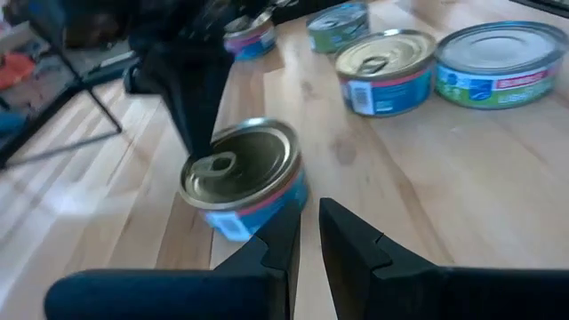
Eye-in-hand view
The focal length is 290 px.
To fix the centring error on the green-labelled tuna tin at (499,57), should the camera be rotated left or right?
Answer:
right
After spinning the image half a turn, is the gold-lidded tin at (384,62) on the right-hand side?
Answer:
no
